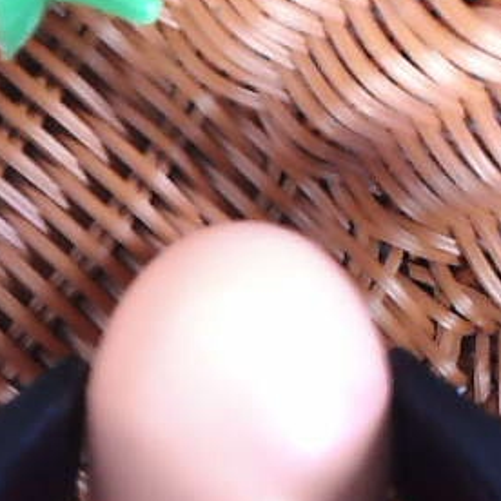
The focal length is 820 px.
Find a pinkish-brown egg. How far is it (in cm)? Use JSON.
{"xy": [242, 374], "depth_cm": 9.9}
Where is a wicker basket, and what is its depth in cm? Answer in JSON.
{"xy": [418, 57], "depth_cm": 11.3}
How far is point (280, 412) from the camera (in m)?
0.097
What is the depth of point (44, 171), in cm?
13.9
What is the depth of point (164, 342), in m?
0.103
